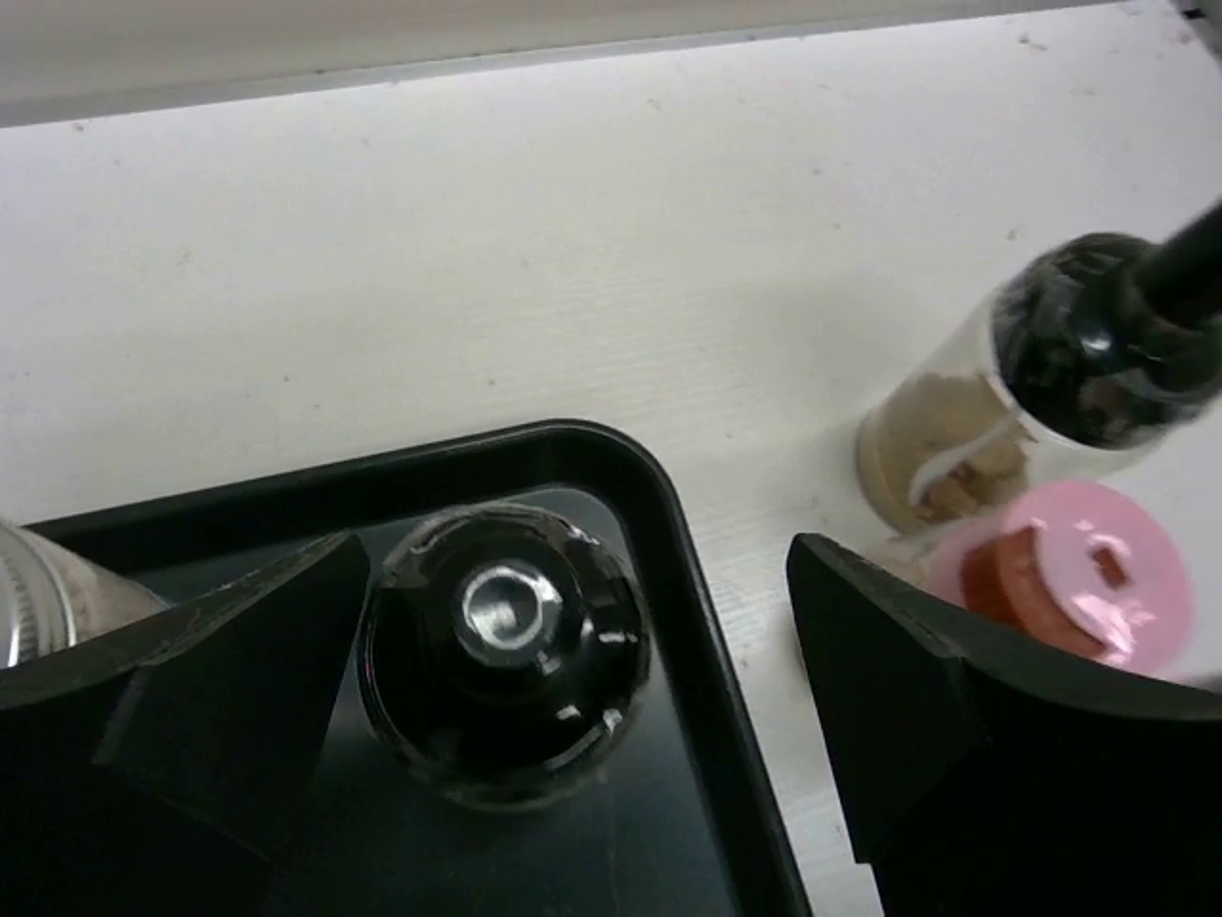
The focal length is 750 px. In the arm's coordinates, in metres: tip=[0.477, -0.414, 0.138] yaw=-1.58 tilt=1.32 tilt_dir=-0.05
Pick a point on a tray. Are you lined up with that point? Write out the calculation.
Tray: pixel (673, 554)
Going straight down, the gripper lands at: (573, 552)
Error right in the picture: about 0.044 m
Error up in the picture: about 0.031 m
Picture right, in the arm's axes = (cos(yaw), sin(yaw)) = (cos(-1.58), sin(-1.58)) = (-0.009, -1.000)
Picture up, in the arm's axes = (-sin(yaw), cos(yaw)) = (1.000, -0.009)
Move = error right * picture right + error up * picture up = 0.044 * (-0.009, -1.000) + 0.031 * (1.000, -0.009) = (0.031, -0.044) m
Goal = tip + move = (0.477, -0.414) + (0.031, -0.044) = (0.508, -0.458) m
Distance to move = sqrt(0.031^2 + (-0.044)^2) = 0.054 m
Lined up (within 0.02 m)? 0.054 >= 0.02, so no
